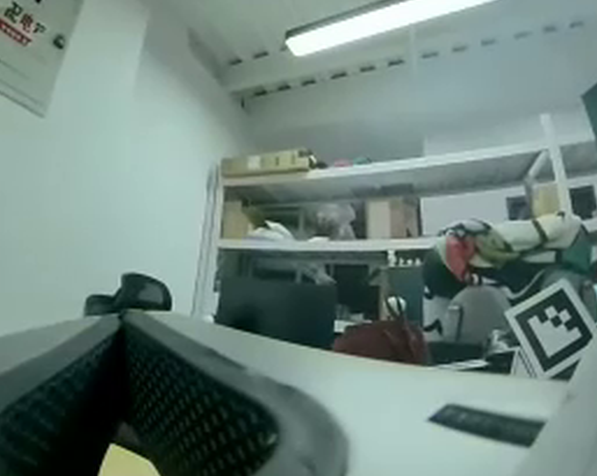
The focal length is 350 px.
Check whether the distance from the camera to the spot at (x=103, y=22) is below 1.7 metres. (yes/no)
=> yes
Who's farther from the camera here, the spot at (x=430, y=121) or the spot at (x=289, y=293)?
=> the spot at (x=430, y=121)
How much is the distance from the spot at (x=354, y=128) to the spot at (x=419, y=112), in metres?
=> 0.51 metres
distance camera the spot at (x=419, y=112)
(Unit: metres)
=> 2.71 metres
